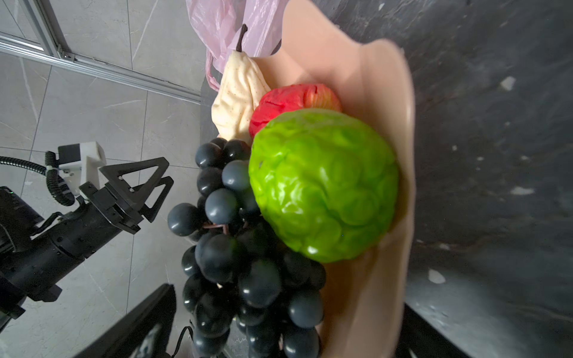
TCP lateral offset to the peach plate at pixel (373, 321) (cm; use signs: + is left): -3.5
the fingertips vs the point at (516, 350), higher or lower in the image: higher
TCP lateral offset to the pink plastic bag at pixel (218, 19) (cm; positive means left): 8.3
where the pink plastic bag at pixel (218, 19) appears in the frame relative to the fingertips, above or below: above
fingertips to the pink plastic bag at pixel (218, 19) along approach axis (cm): 32.4
